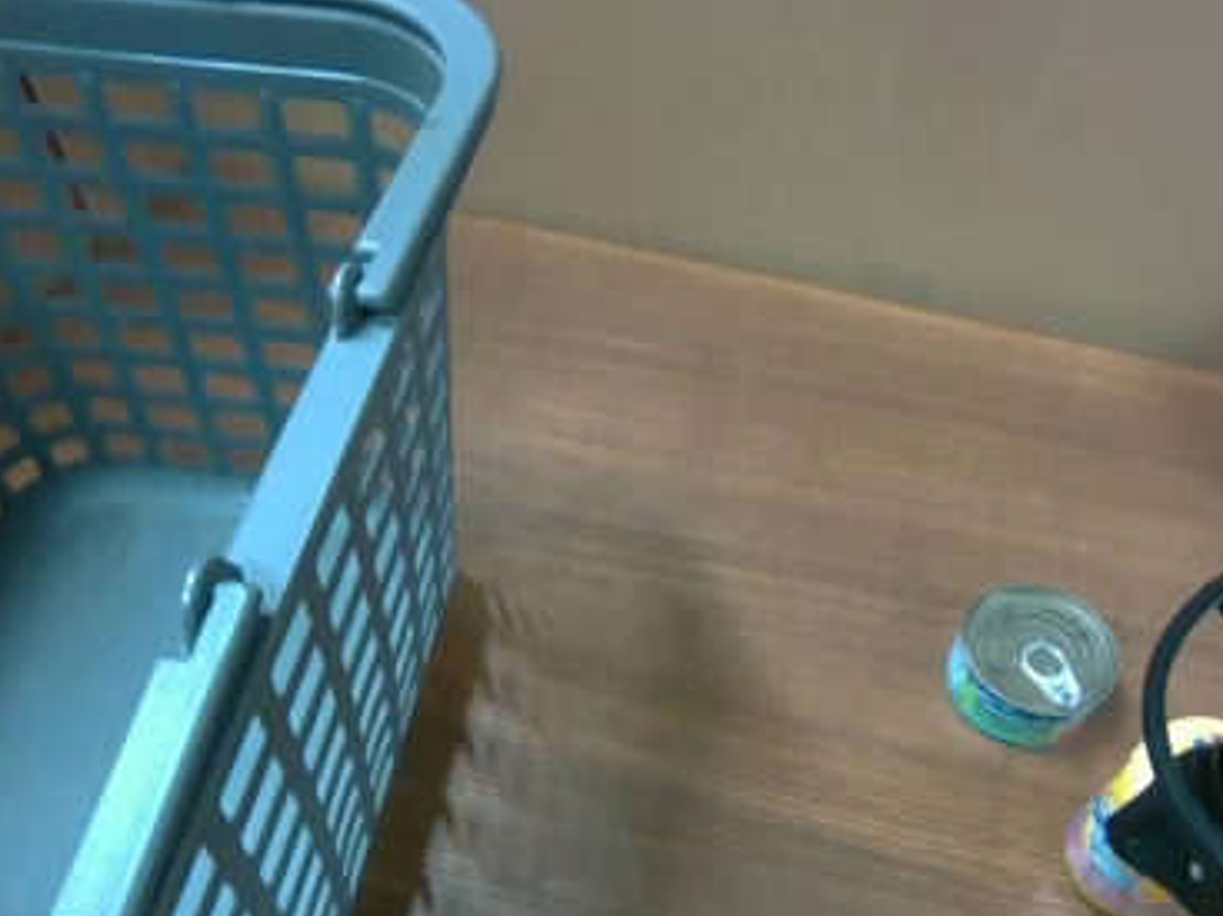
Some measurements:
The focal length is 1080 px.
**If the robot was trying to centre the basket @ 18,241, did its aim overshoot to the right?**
Yes.

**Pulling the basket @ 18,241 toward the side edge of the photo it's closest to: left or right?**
Left.

